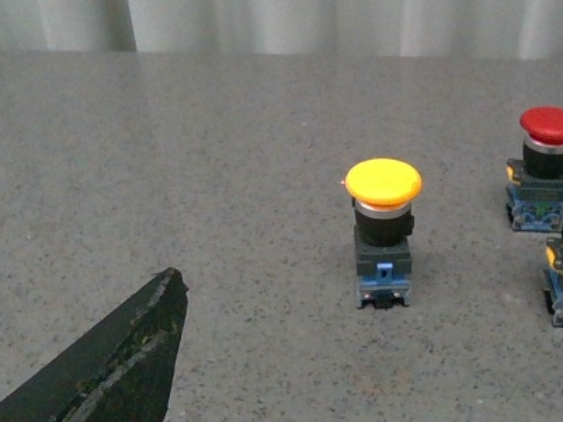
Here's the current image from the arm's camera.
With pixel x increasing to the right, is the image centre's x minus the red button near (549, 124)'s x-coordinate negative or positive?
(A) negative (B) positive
(A)
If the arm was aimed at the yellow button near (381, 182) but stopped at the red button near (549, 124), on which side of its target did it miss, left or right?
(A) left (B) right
(B)
